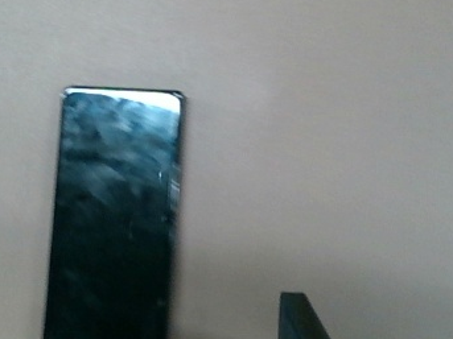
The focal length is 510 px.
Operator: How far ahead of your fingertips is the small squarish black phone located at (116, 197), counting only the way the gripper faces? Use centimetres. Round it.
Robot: 13 centimetres
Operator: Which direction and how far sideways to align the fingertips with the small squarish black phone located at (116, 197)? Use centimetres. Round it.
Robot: left by 2 centimetres
